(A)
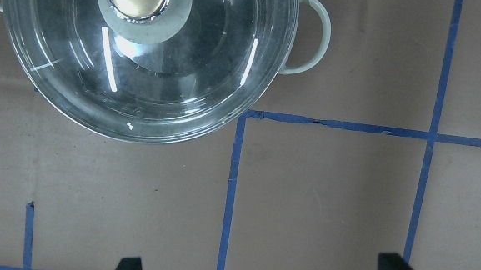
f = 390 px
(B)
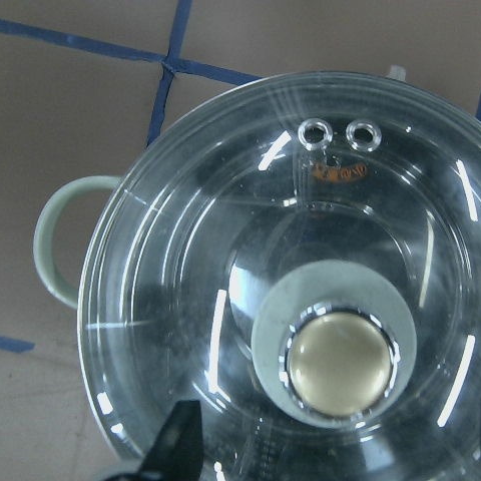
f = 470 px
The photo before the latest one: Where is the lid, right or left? left
